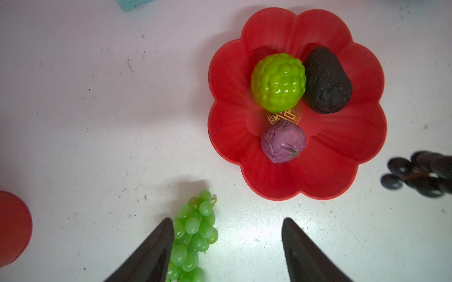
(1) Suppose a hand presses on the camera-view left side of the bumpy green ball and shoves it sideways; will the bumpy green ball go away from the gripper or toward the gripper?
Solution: away from the gripper
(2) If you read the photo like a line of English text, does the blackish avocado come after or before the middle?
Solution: after
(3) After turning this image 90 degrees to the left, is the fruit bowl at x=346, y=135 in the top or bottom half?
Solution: top
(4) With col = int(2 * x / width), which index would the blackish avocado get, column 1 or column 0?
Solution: column 1
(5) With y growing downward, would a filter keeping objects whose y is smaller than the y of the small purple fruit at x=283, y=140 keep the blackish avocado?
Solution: yes
